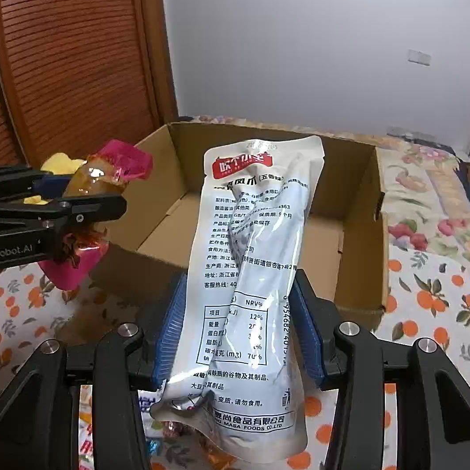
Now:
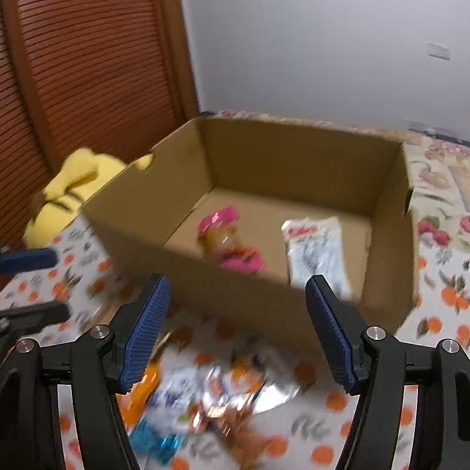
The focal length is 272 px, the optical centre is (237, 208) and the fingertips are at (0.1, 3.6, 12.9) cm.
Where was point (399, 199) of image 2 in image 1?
[371, 203]
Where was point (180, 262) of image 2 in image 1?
[155, 266]
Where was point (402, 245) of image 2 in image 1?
[373, 248]
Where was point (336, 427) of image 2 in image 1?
[311, 432]
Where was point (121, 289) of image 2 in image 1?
[95, 295]
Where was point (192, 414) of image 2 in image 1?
[165, 419]
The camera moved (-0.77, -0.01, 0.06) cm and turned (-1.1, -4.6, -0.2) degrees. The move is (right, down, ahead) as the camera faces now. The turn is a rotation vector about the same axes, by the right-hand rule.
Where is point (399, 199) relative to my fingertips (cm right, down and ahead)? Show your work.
In image 1: (371, 203)
Lens distortion: too large to triangulate
Estimated depth: about 24.3 cm
Right of the camera: about 16.6 cm
Down from the camera: about -0.9 cm
Offset = (right, down, depth) - fingertips = (16.6, -0.9, 24.3) - (0.1, 3.6, 12.9) = (16.5, -4.5, 11.4) cm
Between the fingers? no
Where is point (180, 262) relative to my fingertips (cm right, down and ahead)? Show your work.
In image 1: (155, 266)
Lens distortion: small
Corrected for the turn = (155, 266) rotated by (1.1, 4.6, 0.2) degrees = (178, 259)
Shift in y = 259 - 262 = -3 px, too small to triangulate
Estimated depth: about 20.4 cm
Right of the camera: about -4.4 cm
Down from the camera: about 4.2 cm
Offset = (right, down, depth) - fingertips = (-4.4, 4.2, 20.4) - (0.1, 3.6, 12.9) = (-4.5, 0.6, 7.5) cm
Between the fingers? no
